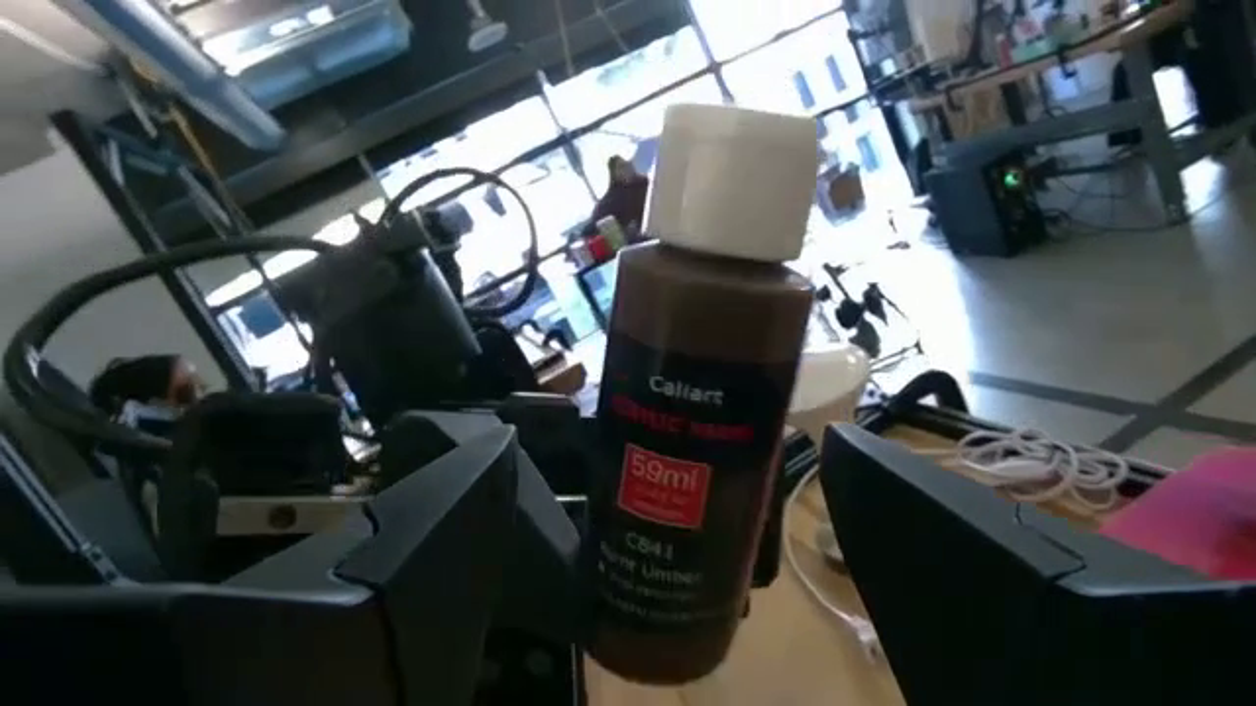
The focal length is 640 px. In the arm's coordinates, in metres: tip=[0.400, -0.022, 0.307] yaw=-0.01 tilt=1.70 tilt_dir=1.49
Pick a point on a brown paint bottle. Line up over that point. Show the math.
Brown paint bottle: at (713, 304)
Where the gripper would land: (686, 454)
Gap right in the image ≈ 0.015 m
Gap up in the image ≈ -0.010 m (measured parallel to the ground, though from here the point appears above the landing spot)
Image right, in the arm's axes = (cos(yaw), sin(yaw)) = (cos(-0.01), sin(-0.01)) = (1.000, -0.010)
Image up, in the arm's axes = (-sin(yaw), cos(yaw)) = (0.010, 1.000)
Move = gap right * image right + gap up * image up = 0.015 * (1.000, -0.010) + (-0.010) * (0.010, 1.000) = (0.015, -0.010) m
New position = tip + move = (0.400, -0.022) + (0.015, -0.010) = (0.415, -0.032) m
Length of the move = sqrt(0.015^2 + (-0.010)^2) = 0.018 m
Lined up before the move (within 0.02 m)? 0.018 < 0.02, so yes
